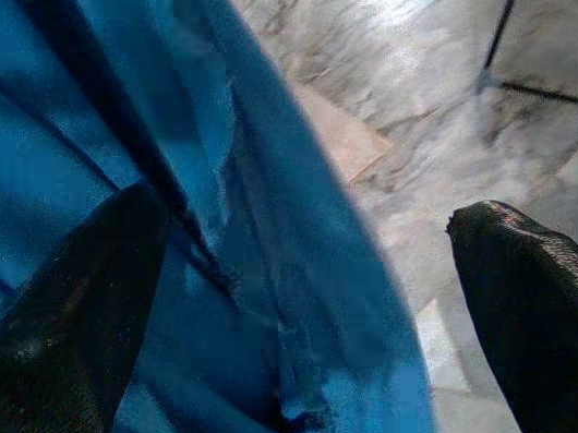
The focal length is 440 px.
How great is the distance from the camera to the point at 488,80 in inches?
41.53

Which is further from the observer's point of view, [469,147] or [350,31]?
[350,31]

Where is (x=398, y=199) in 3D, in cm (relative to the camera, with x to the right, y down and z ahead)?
(22.2, -3.6, 90.5)

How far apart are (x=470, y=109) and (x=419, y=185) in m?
0.253

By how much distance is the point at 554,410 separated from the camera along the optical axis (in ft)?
0.227

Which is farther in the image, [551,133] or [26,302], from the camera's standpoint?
[551,133]

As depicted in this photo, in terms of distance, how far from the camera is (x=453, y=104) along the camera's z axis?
1.027m

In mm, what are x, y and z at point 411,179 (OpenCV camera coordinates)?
(255, -78, 928)

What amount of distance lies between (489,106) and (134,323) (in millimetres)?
1088

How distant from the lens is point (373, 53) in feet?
3.736

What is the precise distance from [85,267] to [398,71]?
3.720 feet

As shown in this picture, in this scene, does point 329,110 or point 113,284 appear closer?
point 113,284

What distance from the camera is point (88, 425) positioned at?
0.068 meters

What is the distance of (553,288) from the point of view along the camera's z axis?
6.9 cm

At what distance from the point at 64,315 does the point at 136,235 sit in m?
0.024

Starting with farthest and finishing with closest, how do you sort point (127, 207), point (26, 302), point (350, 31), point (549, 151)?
point (350, 31) > point (549, 151) > point (127, 207) > point (26, 302)

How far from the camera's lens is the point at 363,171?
3.098 feet

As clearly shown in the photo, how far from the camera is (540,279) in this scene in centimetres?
7.2

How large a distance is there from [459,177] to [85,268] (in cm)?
94.3

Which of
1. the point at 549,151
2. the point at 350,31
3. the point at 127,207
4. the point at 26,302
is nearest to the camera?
the point at 26,302

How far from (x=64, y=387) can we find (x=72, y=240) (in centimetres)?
2.4

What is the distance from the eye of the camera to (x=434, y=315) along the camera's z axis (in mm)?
788

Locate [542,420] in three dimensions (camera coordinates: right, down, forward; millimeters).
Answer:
(41, 33, 73)
